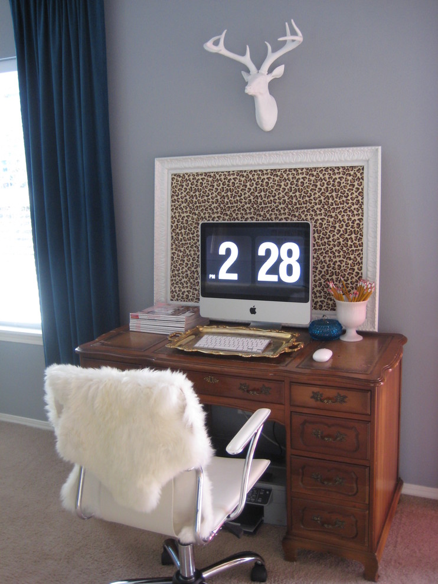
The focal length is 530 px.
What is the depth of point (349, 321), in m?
2.150
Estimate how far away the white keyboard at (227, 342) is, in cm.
211.5
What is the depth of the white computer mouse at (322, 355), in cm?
194.1
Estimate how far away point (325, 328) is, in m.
2.160
